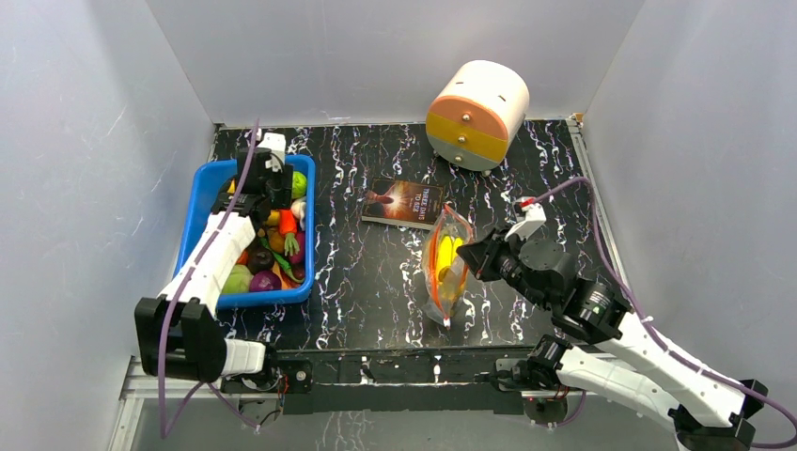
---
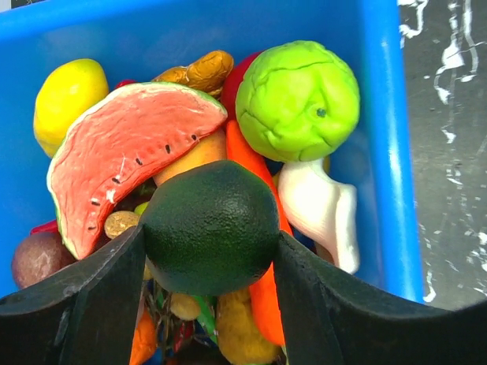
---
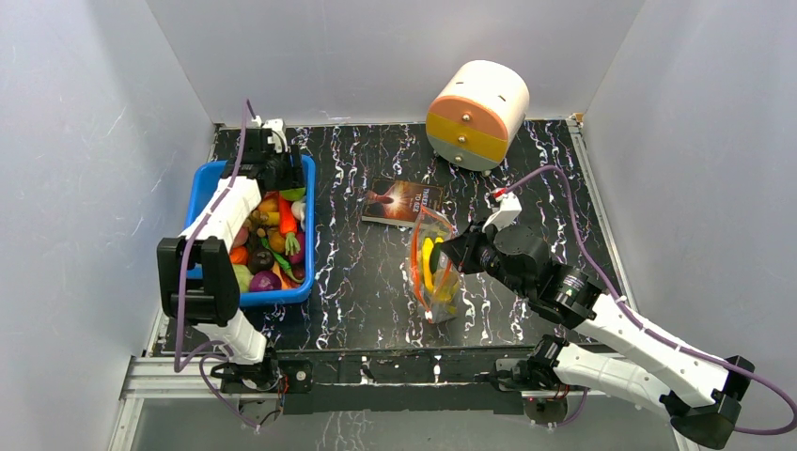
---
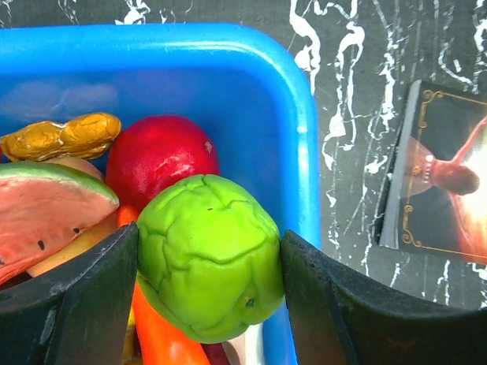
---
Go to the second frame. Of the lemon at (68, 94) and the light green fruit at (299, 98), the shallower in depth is the light green fruit.
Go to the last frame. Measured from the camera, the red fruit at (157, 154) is 204 mm away.
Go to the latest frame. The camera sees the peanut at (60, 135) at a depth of 200 mm.
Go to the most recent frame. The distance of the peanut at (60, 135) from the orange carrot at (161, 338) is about 130 mm.
